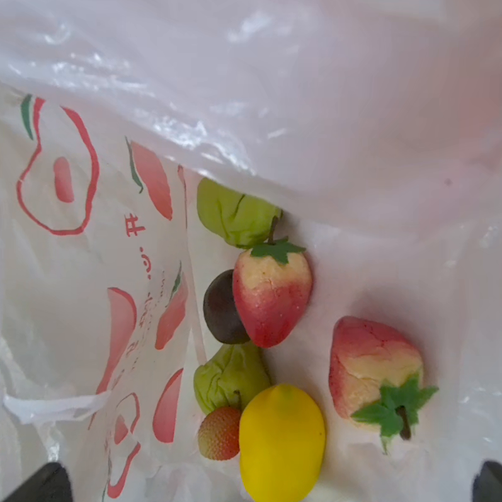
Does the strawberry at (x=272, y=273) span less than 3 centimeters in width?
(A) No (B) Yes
A
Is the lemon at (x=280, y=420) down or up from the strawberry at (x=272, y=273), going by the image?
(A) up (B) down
B
